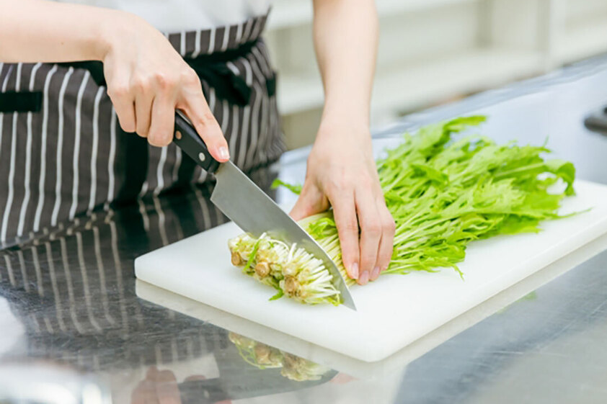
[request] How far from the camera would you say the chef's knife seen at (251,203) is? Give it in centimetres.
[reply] It's 124.6 cm away.
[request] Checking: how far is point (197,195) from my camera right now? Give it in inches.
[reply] I'd say 59.4 in.
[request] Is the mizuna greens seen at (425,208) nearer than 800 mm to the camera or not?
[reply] No
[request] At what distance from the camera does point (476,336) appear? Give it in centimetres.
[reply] Point (476,336) sits about 115.5 cm away.
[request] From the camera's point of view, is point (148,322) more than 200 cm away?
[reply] No
